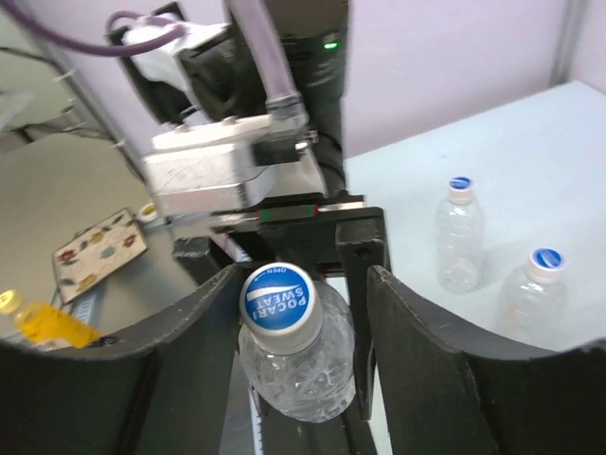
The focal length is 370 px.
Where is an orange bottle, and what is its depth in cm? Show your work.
Position in the image: (41, 322)
Edge pixels: (36, 343), (54, 307)
Span in pixels = √((54 - 36)² + (343 - 307)²) = 40 px
Real span ≈ 5.8 cm
Distance = focal length × real span / span in pixels = 370 × 5.8 / 40 = 53.6 cm
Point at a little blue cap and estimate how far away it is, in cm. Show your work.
Position in the image: (545, 263)
Edge pixels: (539, 283), (550, 249)
Span in pixels = √((550 - 539)² + (283 - 249)²) = 36 px
Real span ≈ 3.4 cm
Distance = focal length × real span / span in pixels = 370 × 3.4 / 36 = 34.9 cm
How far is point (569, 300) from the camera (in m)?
0.528
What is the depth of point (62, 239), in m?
0.986
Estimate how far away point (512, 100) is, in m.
0.931
